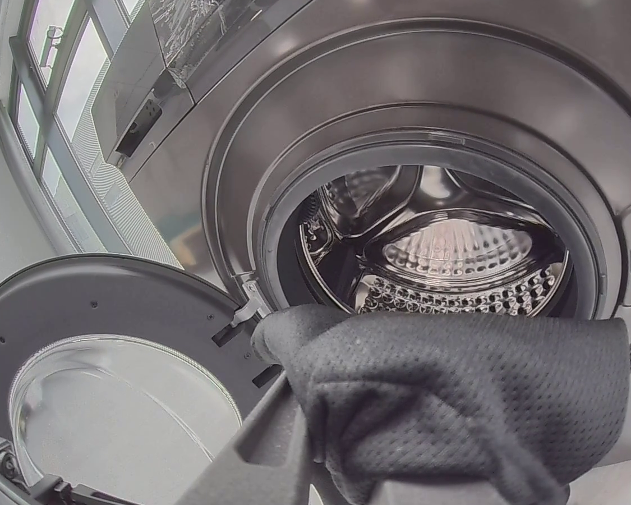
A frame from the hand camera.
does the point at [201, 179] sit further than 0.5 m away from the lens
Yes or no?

no

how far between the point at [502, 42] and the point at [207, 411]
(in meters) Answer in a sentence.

Measured in 3D, the distance from the point at [502, 42] to the point at [207, 411] is 0.417 m.

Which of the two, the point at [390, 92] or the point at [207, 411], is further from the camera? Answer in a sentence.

Comparing the point at [390, 92] with the point at [207, 411], the object at greater depth is the point at [207, 411].

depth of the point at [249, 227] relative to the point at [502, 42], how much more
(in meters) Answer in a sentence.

Compared with the point at [502, 42], the point at [249, 227] is farther from the lens by 0.185 m.

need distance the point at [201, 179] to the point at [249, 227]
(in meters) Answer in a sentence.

Measured point to point, the point at [201, 179] and the point at [249, 227] are 0.069 m apart.

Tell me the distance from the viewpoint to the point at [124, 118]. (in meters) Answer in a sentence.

In this image, the depth of the point at [124, 118] is roughly 0.262 m.

